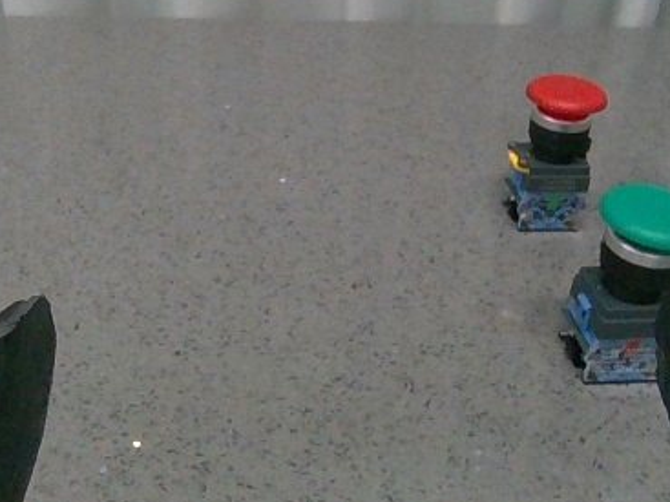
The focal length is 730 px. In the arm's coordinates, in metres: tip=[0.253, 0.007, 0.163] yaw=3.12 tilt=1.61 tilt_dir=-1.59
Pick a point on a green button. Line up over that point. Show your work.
Green button: at (654, 218)
Spot straight below the gripper: below the picture
Gap right in the picture ≈ 0.135 m
Gap up in the picture ≈ 0.149 m
Picture right, in the arm's axes = (cos(yaw), sin(yaw)) = (cos(3.12), sin(3.12)) = (-1.000, 0.022)
Picture up, in the arm's axes = (-sin(yaw), cos(yaw)) = (-0.022, -1.000)
Move = gap right × picture right + gap up × picture up = 0.135 × (-1.000, 0.022) + 0.149 × (-0.022, -1.000) = (-0.138, -0.146) m
Target = tip + move = (0.253, 0.007) + (-0.138, -0.146) = (0.115, -0.139) m
Length of the move = √((-0.138)² + (-0.146)²) = 0.201 m
Already lined up (within 0.02 m)? 0.201 ≥ 0.02, so no
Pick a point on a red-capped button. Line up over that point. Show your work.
Red-capped button: at (565, 95)
Spot straight below the gripper: below the picture
Gap right in the picture ≈ 0.137 m
Gap up in the picture ≈ 0.252 m
Picture right, in the arm's axes = (cos(yaw), sin(yaw)) = (cos(3.12), sin(3.12)) = (-1.000, 0.022)
Picture up, in the arm's axes = (-sin(yaw), cos(yaw)) = (-0.022, -1.000)
Move = gap right × picture right + gap up × picture up = 0.137 × (-1.000, 0.022) + 0.252 × (-0.022, -1.000) = (-0.143, -0.249) m
Target = tip + move = (0.253, 0.007) + (-0.143, -0.249) = (0.110, -0.242) m
Length of the move = √((-0.143)² + (-0.249)²) = 0.287 m
Already lined up (within 0.02 m)? 0.287 ≥ 0.02, so no
